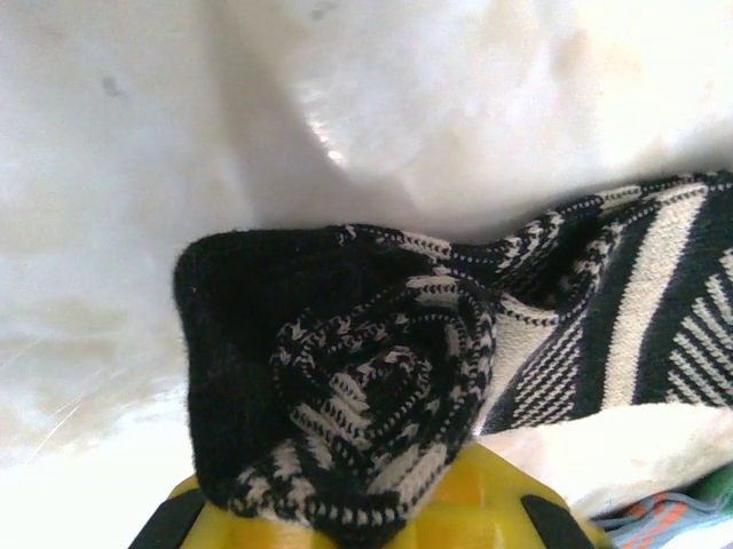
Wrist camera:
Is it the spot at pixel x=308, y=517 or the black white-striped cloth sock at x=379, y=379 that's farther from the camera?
The black white-striped cloth sock at x=379, y=379
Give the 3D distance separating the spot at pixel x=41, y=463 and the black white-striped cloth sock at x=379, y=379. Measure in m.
0.080 m
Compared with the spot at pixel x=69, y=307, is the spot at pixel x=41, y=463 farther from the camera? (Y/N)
Y
